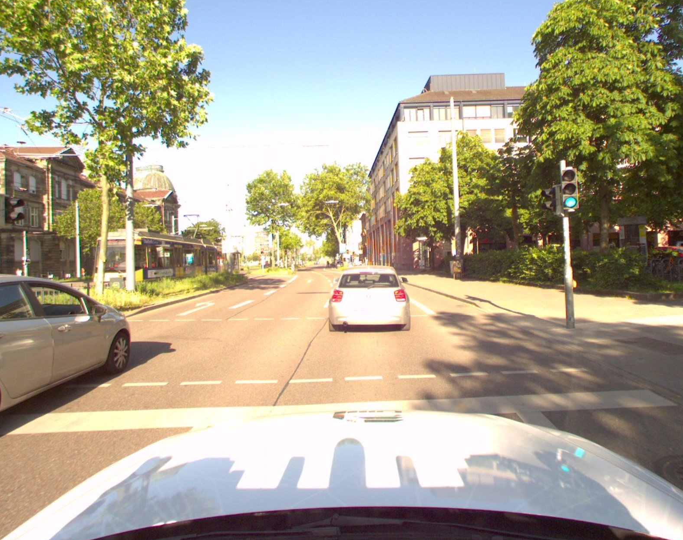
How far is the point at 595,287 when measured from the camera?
45.6 feet

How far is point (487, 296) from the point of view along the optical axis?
51.1ft

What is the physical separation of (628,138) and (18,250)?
219ft

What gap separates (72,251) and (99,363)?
7091 centimetres

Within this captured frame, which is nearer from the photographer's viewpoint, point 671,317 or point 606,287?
point 671,317

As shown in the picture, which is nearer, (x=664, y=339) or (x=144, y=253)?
(x=664, y=339)

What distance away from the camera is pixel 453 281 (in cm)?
2576

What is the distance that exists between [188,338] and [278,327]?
2076 mm

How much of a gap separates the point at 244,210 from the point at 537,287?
44.9m

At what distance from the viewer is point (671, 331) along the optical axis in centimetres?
766

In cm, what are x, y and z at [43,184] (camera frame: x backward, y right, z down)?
(-6010, -4108, -1181)

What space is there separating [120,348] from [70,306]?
109cm

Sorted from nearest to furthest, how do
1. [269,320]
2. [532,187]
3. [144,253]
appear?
[269,320]
[532,187]
[144,253]

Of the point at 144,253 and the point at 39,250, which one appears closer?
the point at 144,253

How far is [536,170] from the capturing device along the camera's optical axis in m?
15.2

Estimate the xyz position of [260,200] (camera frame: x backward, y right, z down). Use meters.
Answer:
(-52.60, -9.87, -8.69)

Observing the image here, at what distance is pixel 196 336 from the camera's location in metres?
9.41

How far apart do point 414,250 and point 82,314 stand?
2193 inches

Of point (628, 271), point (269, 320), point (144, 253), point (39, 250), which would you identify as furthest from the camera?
point (39, 250)

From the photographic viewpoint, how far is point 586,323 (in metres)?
9.04

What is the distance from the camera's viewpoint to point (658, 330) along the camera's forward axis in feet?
25.6

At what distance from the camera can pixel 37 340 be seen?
441 cm

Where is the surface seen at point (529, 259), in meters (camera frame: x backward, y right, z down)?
(-18.59, 8.54, -0.49)
